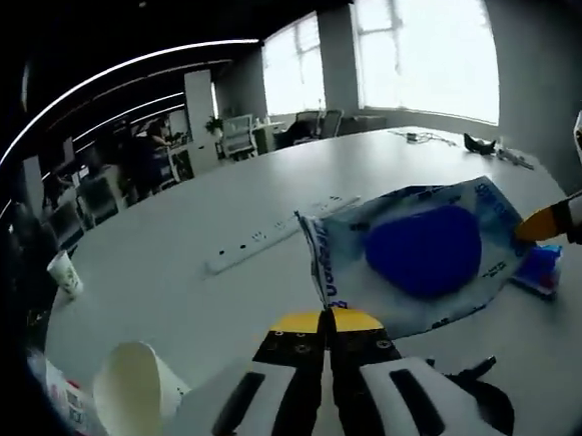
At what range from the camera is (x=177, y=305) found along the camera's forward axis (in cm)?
21.5

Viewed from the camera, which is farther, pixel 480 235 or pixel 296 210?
pixel 296 210

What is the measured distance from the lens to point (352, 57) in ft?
6.754

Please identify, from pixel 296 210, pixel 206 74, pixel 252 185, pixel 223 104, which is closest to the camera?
pixel 296 210

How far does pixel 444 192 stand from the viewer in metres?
0.164

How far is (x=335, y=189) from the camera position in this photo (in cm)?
44.1

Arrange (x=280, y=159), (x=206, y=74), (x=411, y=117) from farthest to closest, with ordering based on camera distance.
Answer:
(x=206, y=74) > (x=411, y=117) > (x=280, y=159)

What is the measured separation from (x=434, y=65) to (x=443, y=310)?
2.434 meters

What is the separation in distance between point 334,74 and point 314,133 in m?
1.108

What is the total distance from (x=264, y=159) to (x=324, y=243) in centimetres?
69.2

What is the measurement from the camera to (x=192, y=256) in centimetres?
30.0

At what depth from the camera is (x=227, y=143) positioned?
2.818 m

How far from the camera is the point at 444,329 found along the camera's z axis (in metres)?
0.133

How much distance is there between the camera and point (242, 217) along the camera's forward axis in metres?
0.387

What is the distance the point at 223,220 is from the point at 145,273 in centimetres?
17.9

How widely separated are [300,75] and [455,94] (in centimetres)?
248.7

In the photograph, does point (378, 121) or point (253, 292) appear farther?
point (378, 121)

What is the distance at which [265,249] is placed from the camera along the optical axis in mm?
292

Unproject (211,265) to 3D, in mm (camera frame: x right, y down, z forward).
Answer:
(-112, 65, 276)

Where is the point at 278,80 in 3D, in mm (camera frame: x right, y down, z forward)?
(-312, -2597, 3405)

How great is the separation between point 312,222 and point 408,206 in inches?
3.49

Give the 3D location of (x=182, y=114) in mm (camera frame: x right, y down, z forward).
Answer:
(-3000, -2736, 4666)

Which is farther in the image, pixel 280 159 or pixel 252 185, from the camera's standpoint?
pixel 280 159
